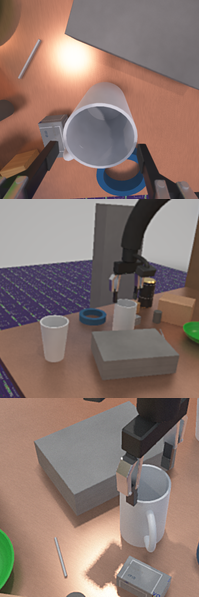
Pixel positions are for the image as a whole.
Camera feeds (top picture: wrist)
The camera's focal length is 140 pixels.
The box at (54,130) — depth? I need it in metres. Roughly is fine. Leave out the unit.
0.23

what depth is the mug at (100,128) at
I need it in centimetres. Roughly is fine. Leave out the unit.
21

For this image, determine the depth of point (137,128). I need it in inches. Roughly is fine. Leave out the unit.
10

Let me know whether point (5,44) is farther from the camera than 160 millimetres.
Yes.

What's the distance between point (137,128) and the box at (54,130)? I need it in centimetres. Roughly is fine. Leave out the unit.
15

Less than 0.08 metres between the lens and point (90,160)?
No.

